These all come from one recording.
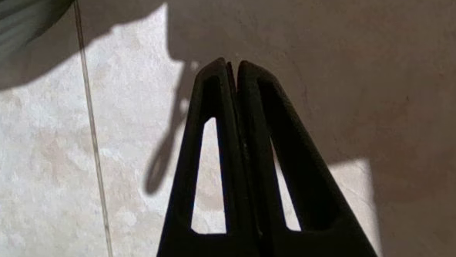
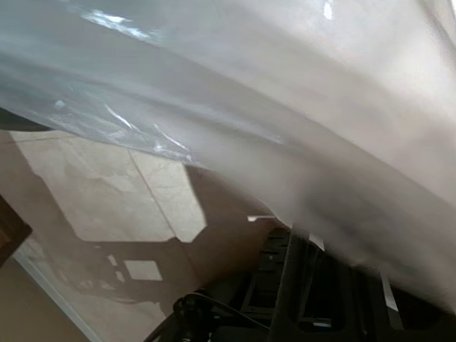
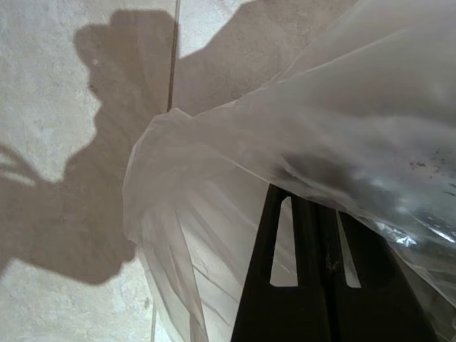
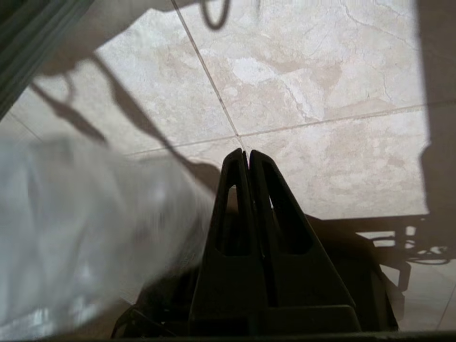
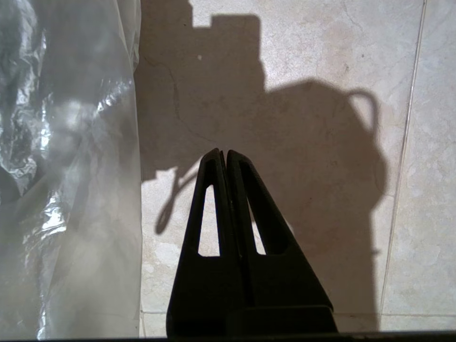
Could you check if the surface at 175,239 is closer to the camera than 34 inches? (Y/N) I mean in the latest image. Y.
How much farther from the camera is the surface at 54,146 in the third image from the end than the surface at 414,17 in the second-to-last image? 4.2 inches.
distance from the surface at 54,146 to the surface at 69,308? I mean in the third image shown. 5.6 inches.
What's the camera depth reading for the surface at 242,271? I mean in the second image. 30.7 inches.
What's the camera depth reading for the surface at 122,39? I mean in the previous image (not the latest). 12.5 inches.
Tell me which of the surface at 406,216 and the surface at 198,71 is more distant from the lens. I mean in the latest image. The surface at 406,216.
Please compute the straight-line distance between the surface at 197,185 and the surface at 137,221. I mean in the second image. 6.2 inches.
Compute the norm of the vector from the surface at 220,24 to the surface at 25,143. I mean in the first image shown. 6.5 inches.
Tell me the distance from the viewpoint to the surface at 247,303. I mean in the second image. 23.5 inches.
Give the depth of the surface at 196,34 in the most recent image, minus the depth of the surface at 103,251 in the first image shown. -3.3 inches.
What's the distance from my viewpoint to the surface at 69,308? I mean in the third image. 15.0 inches.
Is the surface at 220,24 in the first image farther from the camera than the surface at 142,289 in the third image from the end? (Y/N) N.
